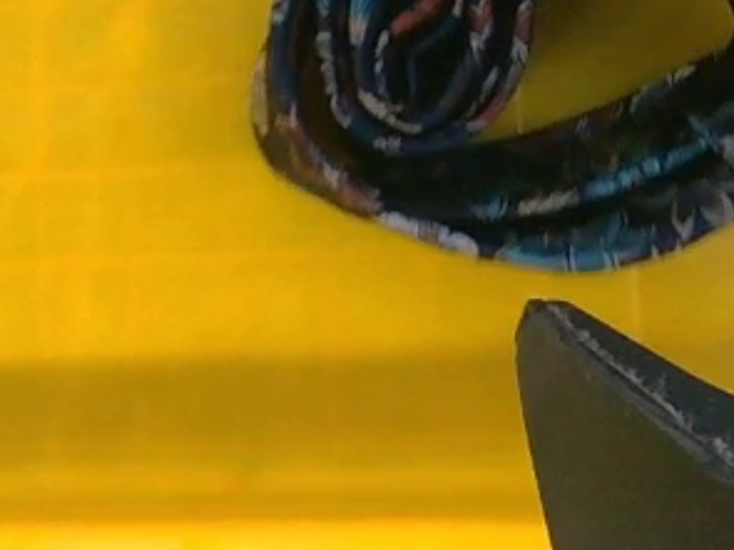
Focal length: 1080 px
Estimate the camera's range to the spot at 297,377. Report lengths in cm.

30.0

distance the spot at 650,160 and the spot at 610,190
Report lengths in cm.

1.2

Do you think the spot at 73,16 or the spot at 650,160 is closer to the camera?

spot at 650,160

i need the depth for the spot at 588,43
Report lengths in cm.

29.7

is the spot at 284,501 closer than 44 cm to the camera
(Y/N)

Y

For this image, determine the depth of the spot at 610,190. Report lengths in cm.

26.2

